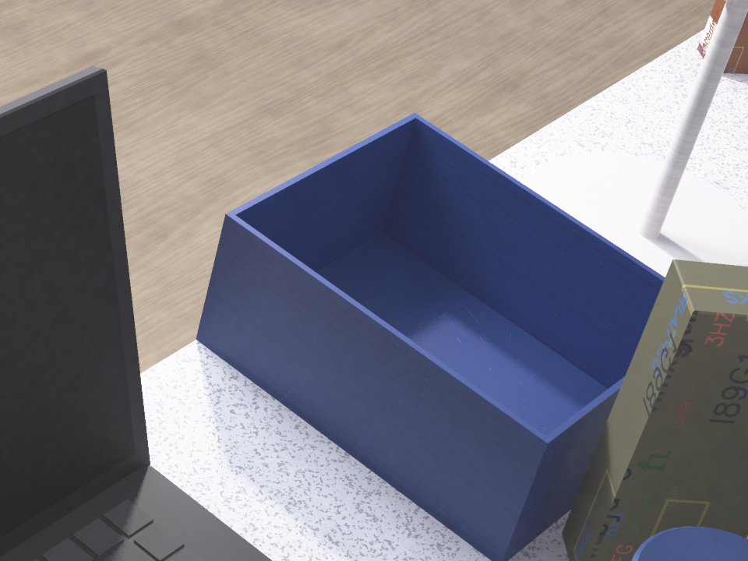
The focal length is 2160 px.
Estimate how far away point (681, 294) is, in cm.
92.0
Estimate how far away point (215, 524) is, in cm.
97.4
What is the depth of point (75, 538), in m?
0.948
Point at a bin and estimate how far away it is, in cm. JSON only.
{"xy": [455, 298], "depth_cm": 115.5}
